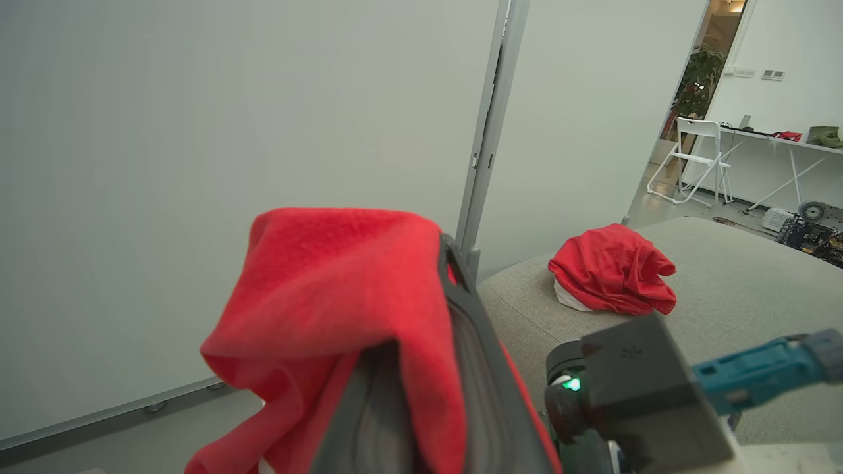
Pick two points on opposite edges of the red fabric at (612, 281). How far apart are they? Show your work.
Physical size ~ 12.3 cm
Edges: (591, 308), (647, 240)
Size in pixels = sqrt((647 - 591)**2 + (308 - 240)**2) = 88 px
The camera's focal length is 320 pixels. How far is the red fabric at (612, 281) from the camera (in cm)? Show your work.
Depth = focal length * physical size / size in pixels = 320 * 12.3 / 88 = 44.7 cm
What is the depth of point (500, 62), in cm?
69.5
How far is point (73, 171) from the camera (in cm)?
36.6
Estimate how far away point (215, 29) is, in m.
0.39
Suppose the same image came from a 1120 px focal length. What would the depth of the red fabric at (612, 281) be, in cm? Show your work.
Depth = focal length * physical size / size in pixels = 1120 * 12.3 / 88 = 156.5 cm
